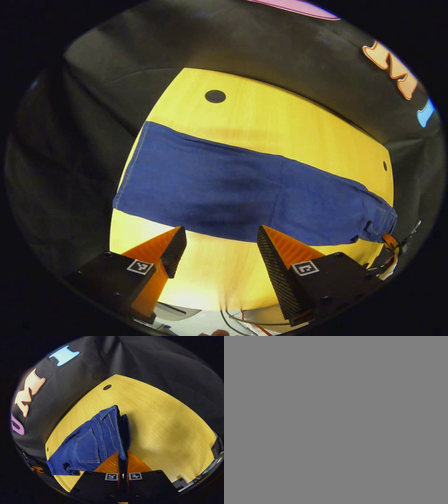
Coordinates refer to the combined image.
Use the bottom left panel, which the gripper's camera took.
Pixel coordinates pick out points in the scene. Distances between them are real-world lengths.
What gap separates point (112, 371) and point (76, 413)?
38.8 centimetres

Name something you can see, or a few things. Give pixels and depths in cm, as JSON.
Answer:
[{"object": "table", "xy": [171, 429], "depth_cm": 15.5}]

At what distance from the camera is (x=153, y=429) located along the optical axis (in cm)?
18.0

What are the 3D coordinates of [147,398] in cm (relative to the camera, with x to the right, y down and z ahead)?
(12.4, -8.9, 23.3)

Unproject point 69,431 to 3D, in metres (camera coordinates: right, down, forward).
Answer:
(-0.221, 0.063, 0.342)

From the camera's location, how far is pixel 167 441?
14.7cm

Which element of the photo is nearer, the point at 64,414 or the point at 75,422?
the point at 75,422

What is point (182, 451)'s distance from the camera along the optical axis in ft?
0.360

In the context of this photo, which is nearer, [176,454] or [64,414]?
[176,454]

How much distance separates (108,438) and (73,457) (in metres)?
0.168

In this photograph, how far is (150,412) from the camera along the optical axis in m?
0.206

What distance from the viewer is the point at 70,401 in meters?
0.418

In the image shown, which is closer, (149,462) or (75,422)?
(149,462)

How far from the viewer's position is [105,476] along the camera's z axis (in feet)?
0.199

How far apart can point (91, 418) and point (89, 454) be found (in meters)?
0.161

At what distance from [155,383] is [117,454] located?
48.6 cm

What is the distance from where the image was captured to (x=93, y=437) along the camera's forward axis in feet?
0.756

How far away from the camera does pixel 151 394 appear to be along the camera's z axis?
0.768 feet
